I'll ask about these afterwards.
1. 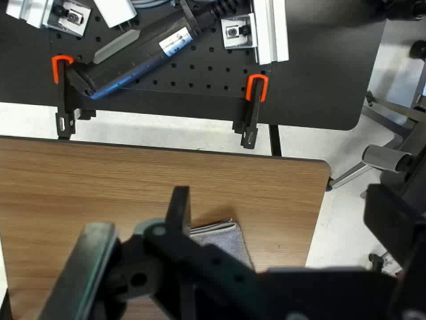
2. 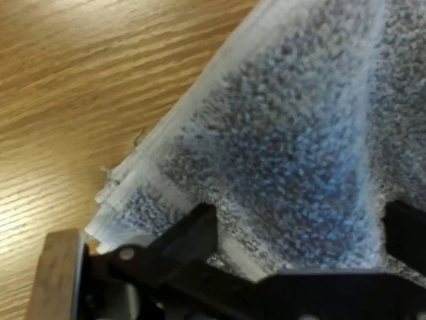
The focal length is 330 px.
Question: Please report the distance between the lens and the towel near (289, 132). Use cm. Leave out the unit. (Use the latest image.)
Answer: 13.5

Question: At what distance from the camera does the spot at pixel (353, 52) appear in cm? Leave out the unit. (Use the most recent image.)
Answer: 12.3

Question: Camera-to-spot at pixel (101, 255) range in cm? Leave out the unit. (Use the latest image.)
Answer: 10.7

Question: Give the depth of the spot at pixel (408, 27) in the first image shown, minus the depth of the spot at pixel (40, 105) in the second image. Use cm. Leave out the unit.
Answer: 94.2

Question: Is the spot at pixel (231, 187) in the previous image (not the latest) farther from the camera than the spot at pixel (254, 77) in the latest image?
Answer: yes

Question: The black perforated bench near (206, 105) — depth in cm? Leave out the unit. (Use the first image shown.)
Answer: 56.6

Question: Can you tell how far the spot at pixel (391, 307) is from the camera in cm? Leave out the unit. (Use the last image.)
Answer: 7.9

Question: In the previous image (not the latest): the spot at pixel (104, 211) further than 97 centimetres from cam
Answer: no

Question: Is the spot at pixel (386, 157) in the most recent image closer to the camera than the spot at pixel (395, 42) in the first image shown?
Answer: yes

